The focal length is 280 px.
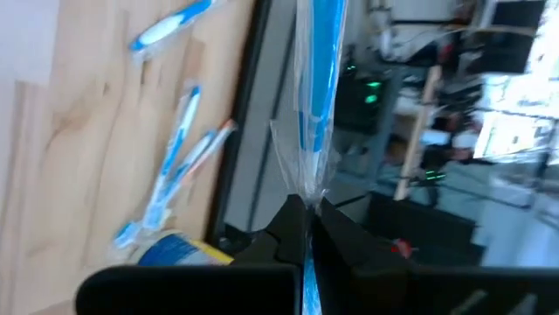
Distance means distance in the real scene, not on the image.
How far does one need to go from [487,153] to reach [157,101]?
374.9 centimetres

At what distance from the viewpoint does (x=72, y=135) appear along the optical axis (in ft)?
0.85

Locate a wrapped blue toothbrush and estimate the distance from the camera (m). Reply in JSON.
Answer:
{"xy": [312, 104], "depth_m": 0.100}

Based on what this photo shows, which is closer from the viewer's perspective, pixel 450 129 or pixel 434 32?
pixel 450 129

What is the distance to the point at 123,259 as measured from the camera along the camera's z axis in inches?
13.06

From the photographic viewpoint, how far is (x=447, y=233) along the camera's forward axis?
13.575 ft

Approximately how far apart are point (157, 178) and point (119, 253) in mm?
95

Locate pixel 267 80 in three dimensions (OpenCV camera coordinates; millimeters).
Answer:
(-20, -133, 486)

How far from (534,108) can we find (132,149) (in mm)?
3962

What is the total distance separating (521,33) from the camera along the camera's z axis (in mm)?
2662

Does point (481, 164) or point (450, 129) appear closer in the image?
point (450, 129)

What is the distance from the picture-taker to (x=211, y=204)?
0.45m

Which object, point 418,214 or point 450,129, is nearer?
point 450,129

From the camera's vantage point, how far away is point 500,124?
3.09 metres

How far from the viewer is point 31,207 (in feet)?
0.81

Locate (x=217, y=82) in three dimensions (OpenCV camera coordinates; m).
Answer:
(-0.086, -0.105, 0.392)

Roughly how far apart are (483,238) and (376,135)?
2.35 metres

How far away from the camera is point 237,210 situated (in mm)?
511
